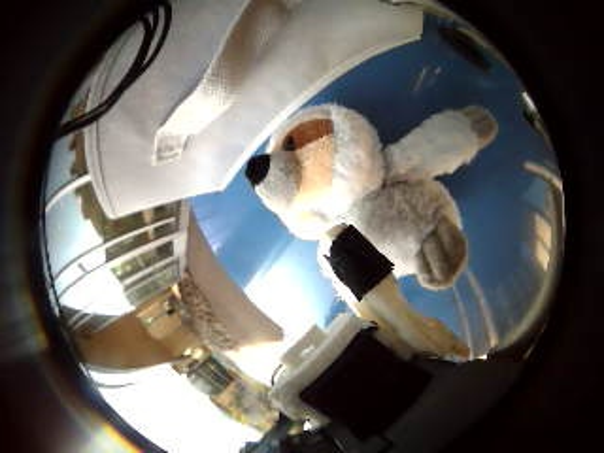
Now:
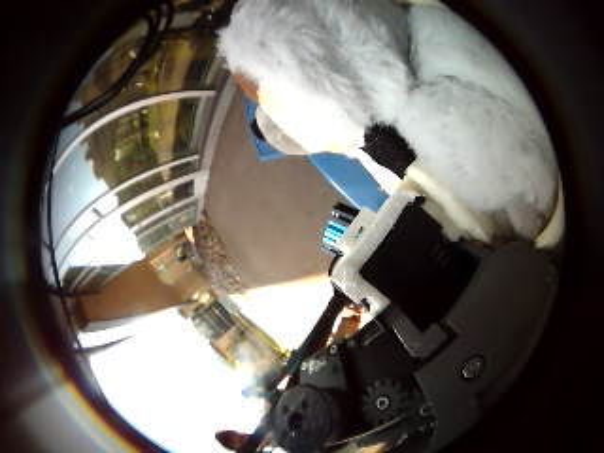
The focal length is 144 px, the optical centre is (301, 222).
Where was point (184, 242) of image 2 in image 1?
[171, 296]
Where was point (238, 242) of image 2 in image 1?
[223, 302]
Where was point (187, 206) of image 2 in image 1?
[170, 265]
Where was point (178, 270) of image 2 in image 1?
[167, 324]
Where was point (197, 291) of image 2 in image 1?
[188, 347]
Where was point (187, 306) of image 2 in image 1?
[180, 362]
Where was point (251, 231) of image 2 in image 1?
[234, 292]
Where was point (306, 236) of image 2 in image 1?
hidden
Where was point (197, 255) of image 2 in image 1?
[185, 310]
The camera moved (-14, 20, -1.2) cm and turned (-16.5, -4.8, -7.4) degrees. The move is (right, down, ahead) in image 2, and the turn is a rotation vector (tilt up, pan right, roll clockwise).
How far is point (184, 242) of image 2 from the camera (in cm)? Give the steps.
Match in image 1: (171, 296)
Lens distortion: too large to triangulate
Depth: about 497.9 cm
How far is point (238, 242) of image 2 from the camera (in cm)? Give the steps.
Match in image 1: (223, 302)
Lens distortion: too large to triangulate
Depth: about 291.9 cm
